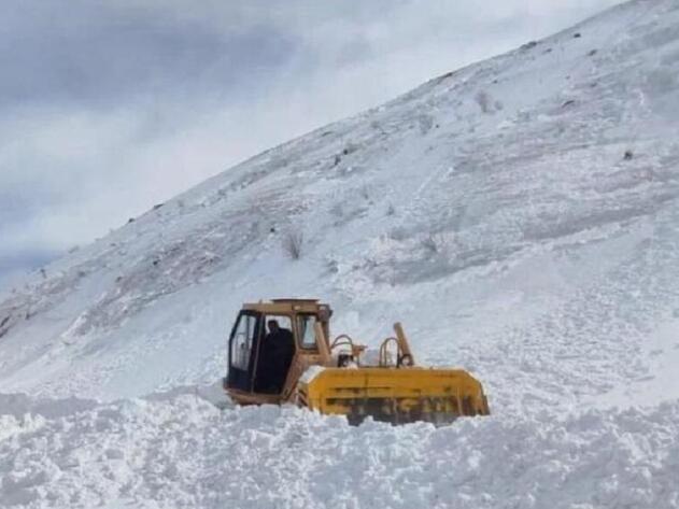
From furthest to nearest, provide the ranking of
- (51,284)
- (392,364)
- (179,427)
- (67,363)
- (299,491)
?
1. (51,284)
2. (67,363)
3. (392,364)
4. (179,427)
5. (299,491)

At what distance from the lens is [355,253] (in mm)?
20639

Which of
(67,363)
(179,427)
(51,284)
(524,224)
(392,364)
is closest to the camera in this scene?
(179,427)

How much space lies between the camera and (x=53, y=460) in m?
9.10

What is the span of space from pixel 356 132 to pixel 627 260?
729 inches

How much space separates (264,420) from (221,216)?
19.1 meters

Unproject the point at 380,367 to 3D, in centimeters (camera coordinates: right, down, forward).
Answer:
(47, 130, 1158)

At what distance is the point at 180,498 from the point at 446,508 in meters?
2.43

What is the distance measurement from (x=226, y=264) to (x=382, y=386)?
13628 millimetres

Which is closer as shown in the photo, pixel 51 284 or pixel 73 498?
pixel 73 498

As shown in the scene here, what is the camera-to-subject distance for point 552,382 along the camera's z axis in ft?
42.5

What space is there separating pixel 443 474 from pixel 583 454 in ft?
3.43

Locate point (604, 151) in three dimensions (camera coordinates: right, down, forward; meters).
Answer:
(5.60, -2.19, 21.25)

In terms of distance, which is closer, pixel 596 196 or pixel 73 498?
pixel 73 498

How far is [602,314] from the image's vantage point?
14.6 metres

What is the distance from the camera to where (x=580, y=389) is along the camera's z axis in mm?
12618

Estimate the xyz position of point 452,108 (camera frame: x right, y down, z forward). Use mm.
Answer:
(3445, -4462, 30640)

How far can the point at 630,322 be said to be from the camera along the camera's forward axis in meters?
14.1

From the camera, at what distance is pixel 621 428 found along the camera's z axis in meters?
7.16

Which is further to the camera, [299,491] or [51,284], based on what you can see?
[51,284]

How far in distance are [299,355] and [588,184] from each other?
31.7 feet

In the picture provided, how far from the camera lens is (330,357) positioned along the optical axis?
39.5ft

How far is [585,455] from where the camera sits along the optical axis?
6797 millimetres
